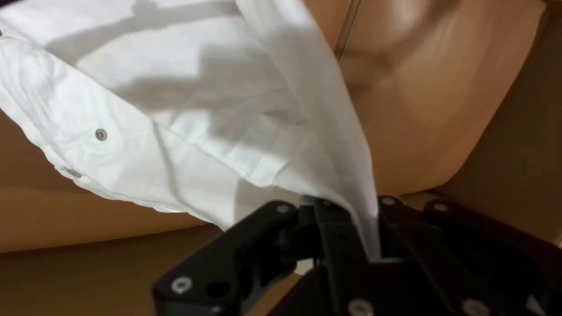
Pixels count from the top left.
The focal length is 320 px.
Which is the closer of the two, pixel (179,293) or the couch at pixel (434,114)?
Pixel (179,293)
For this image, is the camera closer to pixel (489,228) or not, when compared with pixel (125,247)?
Yes
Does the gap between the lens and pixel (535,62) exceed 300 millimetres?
Yes
